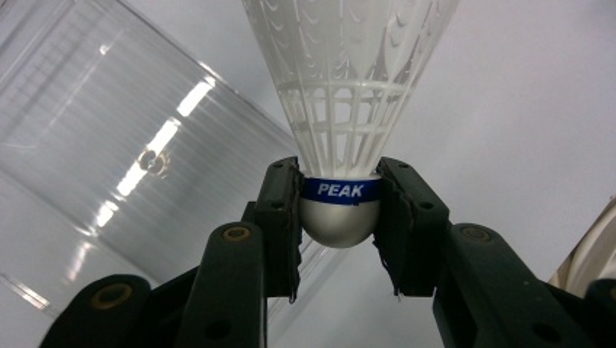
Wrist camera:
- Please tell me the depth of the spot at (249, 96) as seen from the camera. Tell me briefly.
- Close to 24.5 cm.
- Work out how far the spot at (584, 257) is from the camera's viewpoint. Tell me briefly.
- 26.9 cm from the camera.
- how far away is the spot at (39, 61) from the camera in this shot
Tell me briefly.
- Approximately 23.3 cm.
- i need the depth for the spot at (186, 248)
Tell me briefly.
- It's 24.6 cm away.
